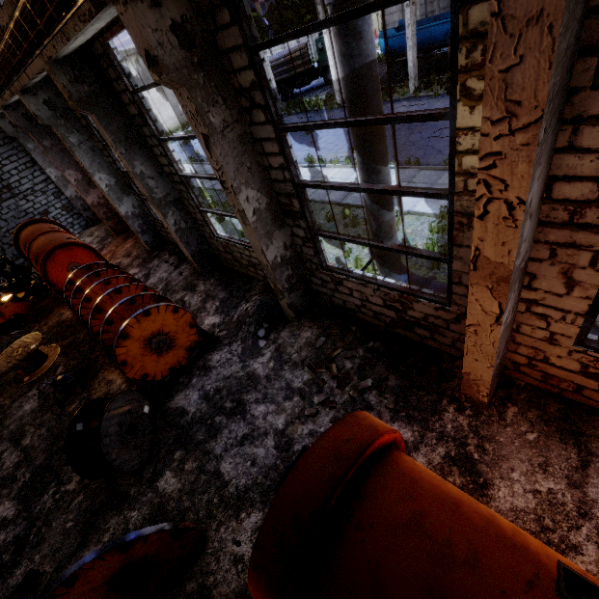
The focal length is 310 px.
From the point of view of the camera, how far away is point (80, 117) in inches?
403

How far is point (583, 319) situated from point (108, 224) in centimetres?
1865

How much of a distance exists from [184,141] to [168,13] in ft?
97.8

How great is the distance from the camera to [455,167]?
3581 millimetres

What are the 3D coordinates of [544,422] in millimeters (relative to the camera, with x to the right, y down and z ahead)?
(3758, 1889, 4739)

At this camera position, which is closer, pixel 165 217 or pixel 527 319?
pixel 527 319

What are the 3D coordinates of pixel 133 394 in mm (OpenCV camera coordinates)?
(-3552, 2018, 6650)

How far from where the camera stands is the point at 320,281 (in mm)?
7415

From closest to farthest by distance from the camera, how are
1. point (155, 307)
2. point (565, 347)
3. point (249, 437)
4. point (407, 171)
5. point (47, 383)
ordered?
1. point (565, 347)
2. point (249, 437)
3. point (155, 307)
4. point (47, 383)
5. point (407, 171)

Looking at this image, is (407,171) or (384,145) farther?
(407,171)

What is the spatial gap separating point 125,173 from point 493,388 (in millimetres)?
13078

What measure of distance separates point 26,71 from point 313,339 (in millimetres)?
9817

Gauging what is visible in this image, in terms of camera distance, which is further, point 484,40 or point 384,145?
point 384,145

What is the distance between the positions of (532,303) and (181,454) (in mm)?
6814

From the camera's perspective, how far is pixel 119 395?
627 centimetres

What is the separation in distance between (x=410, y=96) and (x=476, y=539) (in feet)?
75.5

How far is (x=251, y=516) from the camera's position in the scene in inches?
206

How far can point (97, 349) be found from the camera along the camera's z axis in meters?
9.92

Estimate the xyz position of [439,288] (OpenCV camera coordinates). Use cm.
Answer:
(306, -24, 674)

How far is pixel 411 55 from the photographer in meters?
18.6

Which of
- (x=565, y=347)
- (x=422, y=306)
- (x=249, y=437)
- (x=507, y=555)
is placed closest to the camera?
(x=507, y=555)

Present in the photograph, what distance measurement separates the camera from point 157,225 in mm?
13023

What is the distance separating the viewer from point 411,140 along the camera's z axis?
14.9 m
